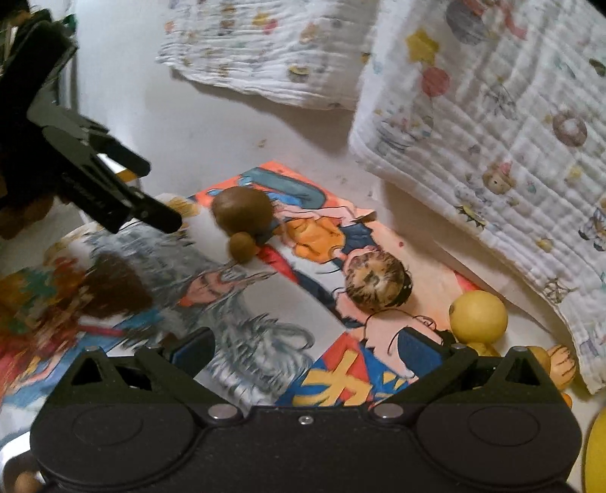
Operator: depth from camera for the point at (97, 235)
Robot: 0.225 m from the camera.
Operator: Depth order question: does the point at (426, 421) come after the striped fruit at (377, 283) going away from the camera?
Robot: Nope
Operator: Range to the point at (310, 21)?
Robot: About 0.231 m.
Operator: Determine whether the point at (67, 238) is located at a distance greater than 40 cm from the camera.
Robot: Nope
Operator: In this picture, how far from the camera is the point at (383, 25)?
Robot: About 0.171 m.
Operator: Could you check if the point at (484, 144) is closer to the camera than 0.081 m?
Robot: Nope
